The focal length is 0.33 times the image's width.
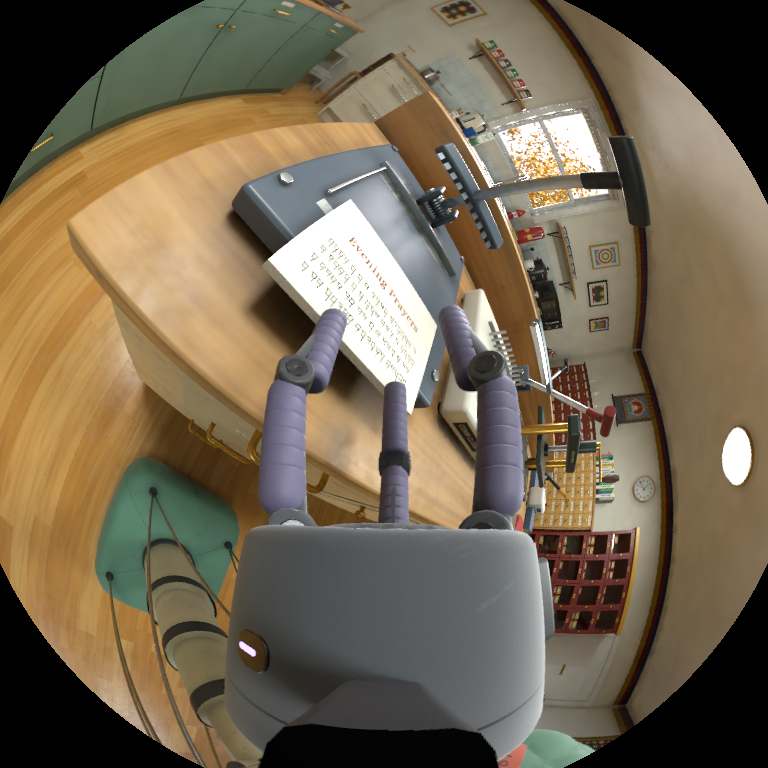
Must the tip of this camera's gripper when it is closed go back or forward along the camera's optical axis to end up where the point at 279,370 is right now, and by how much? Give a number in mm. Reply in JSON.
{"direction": "back", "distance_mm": 49}

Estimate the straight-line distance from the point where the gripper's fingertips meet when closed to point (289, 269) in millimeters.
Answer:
74

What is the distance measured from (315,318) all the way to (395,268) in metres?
0.101

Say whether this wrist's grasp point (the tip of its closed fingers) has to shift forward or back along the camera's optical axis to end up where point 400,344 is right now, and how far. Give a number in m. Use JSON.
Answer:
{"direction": "forward", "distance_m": 0.068}

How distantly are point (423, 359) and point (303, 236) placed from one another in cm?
14.1

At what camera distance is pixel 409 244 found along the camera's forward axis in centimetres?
24.7

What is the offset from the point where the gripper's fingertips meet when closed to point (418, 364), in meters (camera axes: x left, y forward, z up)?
(-0.024, 0.086, 0.002)

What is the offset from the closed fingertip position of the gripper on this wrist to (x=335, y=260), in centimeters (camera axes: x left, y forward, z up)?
(3.6, 2.1, 6.5)

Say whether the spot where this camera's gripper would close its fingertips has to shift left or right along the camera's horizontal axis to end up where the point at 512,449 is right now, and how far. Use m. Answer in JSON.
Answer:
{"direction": "right", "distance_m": 0.029}

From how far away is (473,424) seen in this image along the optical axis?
30.0 cm

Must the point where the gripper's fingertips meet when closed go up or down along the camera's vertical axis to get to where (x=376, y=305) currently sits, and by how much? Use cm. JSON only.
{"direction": "up", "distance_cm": 4.2}

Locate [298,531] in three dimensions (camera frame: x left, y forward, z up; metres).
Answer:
(0.015, 0.037, -0.025)

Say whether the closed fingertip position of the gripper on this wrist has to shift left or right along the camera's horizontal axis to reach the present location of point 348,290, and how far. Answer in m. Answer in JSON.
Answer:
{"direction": "left", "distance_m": 0.028}

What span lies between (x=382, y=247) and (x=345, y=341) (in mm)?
100

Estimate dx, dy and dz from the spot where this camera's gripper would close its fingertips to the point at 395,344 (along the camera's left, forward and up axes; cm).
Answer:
(-0.4, 6.2, 1.6)

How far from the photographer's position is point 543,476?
0.617 meters

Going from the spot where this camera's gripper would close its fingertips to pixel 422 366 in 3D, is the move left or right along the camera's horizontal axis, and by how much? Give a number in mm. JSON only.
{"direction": "right", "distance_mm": 29}

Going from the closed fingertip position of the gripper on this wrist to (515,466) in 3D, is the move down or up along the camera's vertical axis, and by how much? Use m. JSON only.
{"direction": "down", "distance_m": 0.036}

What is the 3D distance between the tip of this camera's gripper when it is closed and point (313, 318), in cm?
5.3

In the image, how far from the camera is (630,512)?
5.032 ft
